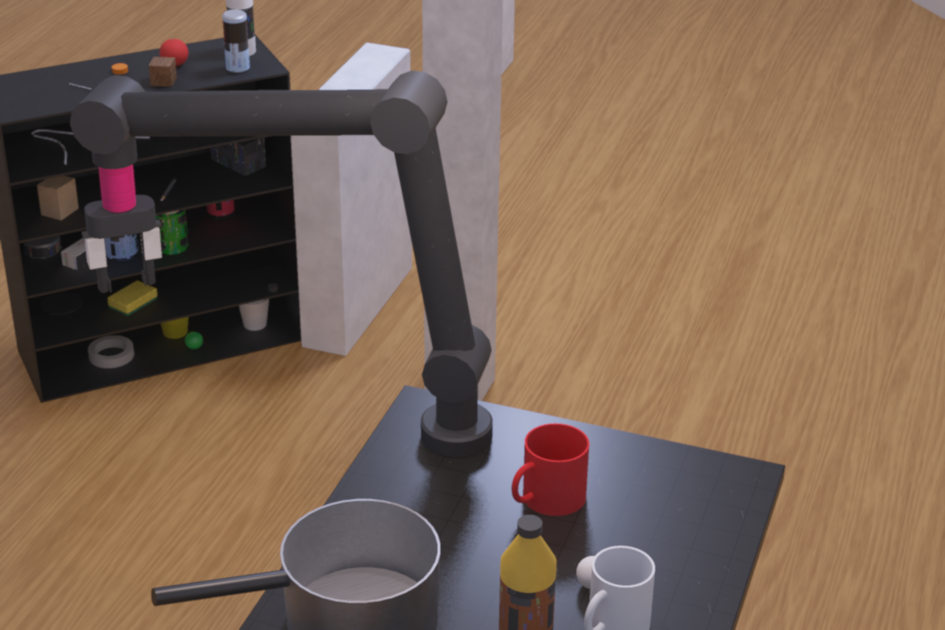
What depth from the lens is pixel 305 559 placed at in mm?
2223

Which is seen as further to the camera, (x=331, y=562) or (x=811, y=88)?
(x=811, y=88)

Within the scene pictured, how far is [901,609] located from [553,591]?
1.556 m

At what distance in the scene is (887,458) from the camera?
385.1 cm

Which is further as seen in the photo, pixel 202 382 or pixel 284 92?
pixel 202 382

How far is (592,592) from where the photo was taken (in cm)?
215.6

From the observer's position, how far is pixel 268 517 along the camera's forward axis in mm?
3652

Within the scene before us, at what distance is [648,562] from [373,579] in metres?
0.368

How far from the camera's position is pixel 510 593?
6.819 ft

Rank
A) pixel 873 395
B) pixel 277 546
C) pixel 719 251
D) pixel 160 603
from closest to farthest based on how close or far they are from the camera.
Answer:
pixel 160 603 → pixel 277 546 → pixel 873 395 → pixel 719 251

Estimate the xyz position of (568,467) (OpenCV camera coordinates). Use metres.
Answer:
(0.131, 0.209, 2.339)

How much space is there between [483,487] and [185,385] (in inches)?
69.96

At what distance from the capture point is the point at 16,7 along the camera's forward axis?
6028 millimetres

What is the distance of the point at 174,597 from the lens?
2.032 metres

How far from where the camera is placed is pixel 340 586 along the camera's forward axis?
2246 millimetres

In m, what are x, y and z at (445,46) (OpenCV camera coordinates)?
(-0.056, -0.560, 3.555)

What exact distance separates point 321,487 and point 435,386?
53.49 inches
